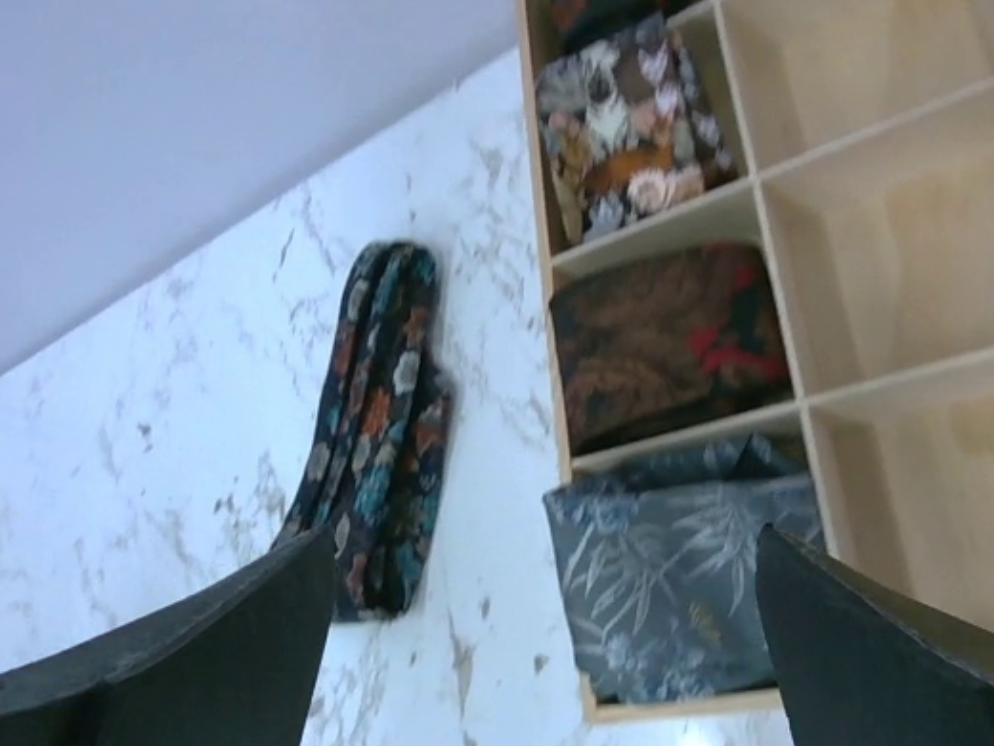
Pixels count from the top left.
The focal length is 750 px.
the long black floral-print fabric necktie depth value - 434 millimetres
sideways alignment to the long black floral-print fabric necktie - left: 102 millimetres
